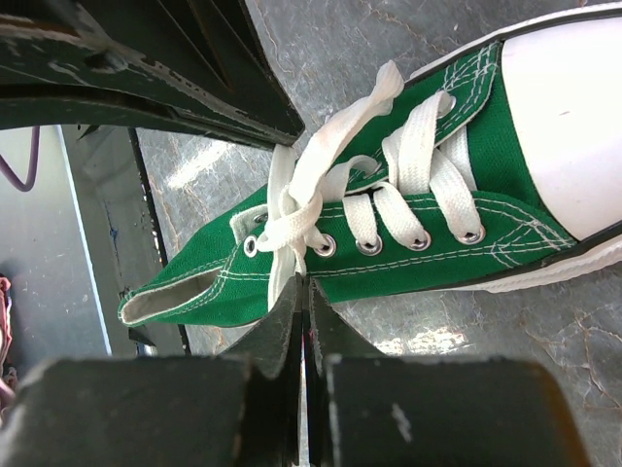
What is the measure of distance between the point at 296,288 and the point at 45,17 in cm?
9.8

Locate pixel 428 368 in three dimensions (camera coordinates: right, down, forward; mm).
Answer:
(11, 12, 34)

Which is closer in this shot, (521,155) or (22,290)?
(521,155)

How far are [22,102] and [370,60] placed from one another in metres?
0.151

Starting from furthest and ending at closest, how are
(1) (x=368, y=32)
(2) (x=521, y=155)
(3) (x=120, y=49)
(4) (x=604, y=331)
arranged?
(1) (x=368, y=32) → (4) (x=604, y=331) → (2) (x=521, y=155) → (3) (x=120, y=49)

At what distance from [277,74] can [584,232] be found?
0.595 ft

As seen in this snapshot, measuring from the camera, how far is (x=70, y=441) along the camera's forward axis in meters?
0.030

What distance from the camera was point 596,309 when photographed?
5.57 inches

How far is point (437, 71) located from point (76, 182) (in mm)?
384

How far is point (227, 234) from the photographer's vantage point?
0.204 m

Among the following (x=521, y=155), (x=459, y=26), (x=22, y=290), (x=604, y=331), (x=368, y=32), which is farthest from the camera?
(x=22, y=290)

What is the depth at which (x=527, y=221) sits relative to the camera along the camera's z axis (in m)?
0.115

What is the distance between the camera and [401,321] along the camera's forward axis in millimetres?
189

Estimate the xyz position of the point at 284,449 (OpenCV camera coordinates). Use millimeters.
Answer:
(-4, 37, 65)

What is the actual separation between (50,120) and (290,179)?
0.077m

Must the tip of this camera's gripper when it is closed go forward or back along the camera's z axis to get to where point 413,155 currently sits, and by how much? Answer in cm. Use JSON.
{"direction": "back", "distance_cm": 2.4}

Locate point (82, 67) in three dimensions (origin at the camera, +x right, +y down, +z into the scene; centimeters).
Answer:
(-5.5, -4.0, 9.1)

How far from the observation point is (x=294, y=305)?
0.113m

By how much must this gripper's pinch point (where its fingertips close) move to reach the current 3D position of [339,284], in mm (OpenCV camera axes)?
(14, 0, 8)

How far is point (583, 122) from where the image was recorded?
0.107 metres

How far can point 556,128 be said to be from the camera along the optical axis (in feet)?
0.362

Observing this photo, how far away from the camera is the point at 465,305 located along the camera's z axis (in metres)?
0.170

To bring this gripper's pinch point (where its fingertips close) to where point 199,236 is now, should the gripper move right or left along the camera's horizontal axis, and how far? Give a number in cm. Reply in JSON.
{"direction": "left", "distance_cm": 6.1}

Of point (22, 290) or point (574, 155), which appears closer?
point (574, 155)

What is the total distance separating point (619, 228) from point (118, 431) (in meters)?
0.133

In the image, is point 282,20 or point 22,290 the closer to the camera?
point 282,20

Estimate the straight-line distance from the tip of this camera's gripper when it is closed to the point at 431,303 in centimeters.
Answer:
6.8
